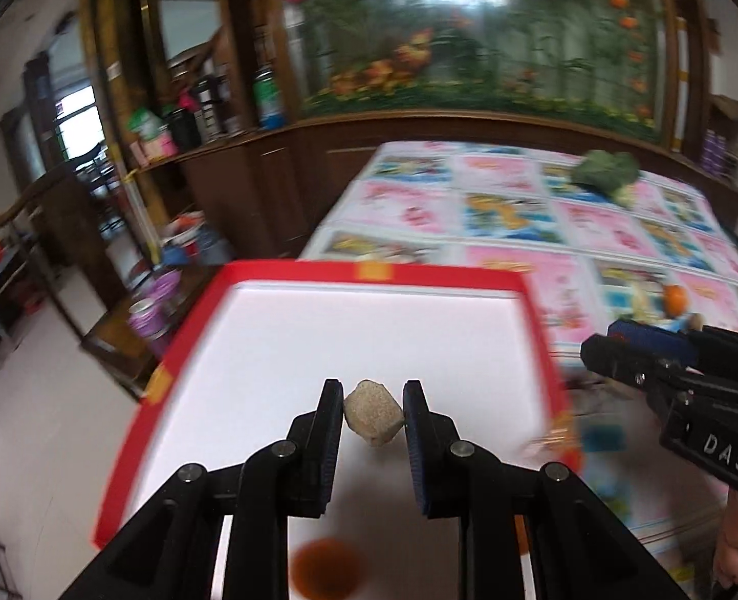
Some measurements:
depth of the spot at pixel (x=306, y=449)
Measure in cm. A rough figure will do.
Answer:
Approx. 8 cm
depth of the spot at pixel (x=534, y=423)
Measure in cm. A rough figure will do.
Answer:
Approx. 17 cm
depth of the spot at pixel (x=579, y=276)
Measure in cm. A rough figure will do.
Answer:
Approx. 27 cm
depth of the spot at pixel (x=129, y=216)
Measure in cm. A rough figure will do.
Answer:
Approx. 156 cm
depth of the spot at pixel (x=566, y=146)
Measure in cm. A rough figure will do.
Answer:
Approx. 102 cm
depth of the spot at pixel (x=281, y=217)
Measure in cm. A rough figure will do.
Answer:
Approx. 148 cm
